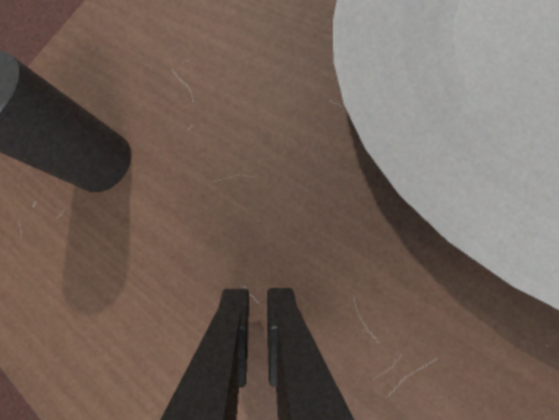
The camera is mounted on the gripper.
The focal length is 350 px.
How distant is the cylinder at (33, 122) from the spot at pixel (31, 176)?
A. 4.8 centimeters
B. 1.5 centimeters
C. 8.6 centimeters
D. 2.6 centimeters
C. 8.6 centimeters
Which lies at a shorter distance from the camera: the spot at pixel (442, 28) or the cylinder at (33, 122)?
A. the spot at pixel (442, 28)
B. the cylinder at (33, 122)
B. the cylinder at (33, 122)
Depth to the spot at pixel (449, 74), please.
A. 15.8 centimeters
B. 7.6 centimeters
A. 15.8 centimeters
Need depth of the spot at pixel (404, 87) from the camera.
A. 29.3 centimeters
B. 15.3 centimeters
C. 107.5 centimeters
D. 56.1 centimeters
B. 15.3 centimeters
For this image, is the spot at pixel (112, 254) less than 30 centimeters away from the camera?
A. Yes
B. No
A. Yes
closer one? the spot at pixel (335, 297) / the spot at pixel (31, 176)
A. the spot at pixel (31, 176)
B. the spot at pixel (335, 297)
B. the spot at pixel (335, 297)
How far is the spot at pixel (214, 178) from me, looking through this camera?
A. 17.6 centimeters
B. 9.3 centimeters
C. 5.0 centimeters
A. 17.6 centimeters
Let me check the distance from the spot at pixel (335, 297) to the spot at pixel (214, 178).
A. 8.0 centimeters
B. 0.8 centimeters
C. 1.8 centimeters
D. 3.8 centimeters
A. 8.0 centimeters
